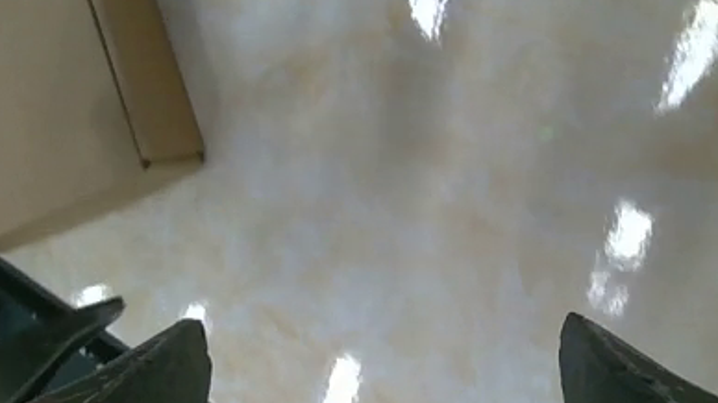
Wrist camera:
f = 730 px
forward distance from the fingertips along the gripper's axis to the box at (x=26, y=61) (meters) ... 0.184
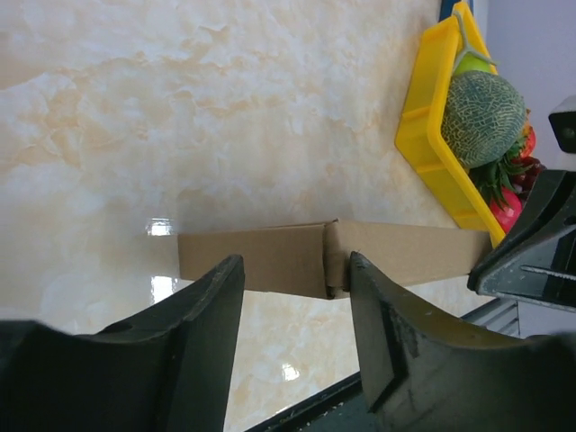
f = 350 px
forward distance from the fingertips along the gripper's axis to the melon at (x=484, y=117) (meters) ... 0.259
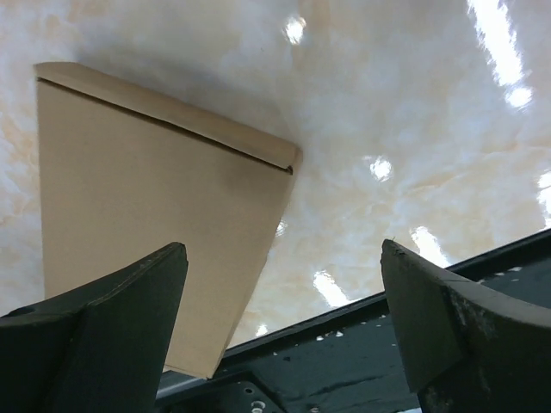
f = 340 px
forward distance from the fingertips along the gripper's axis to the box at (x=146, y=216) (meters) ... 0.036
